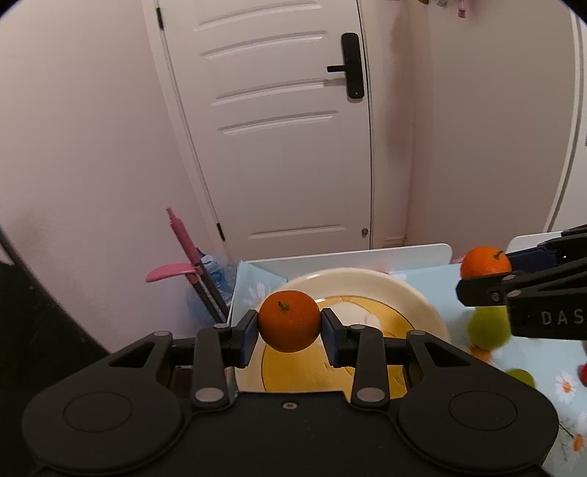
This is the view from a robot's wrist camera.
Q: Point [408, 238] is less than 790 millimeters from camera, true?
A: nope
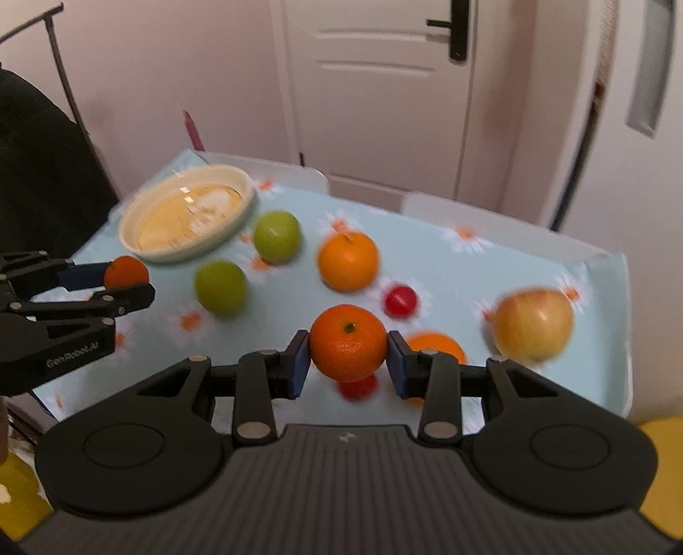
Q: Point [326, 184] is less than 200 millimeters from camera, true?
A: nope
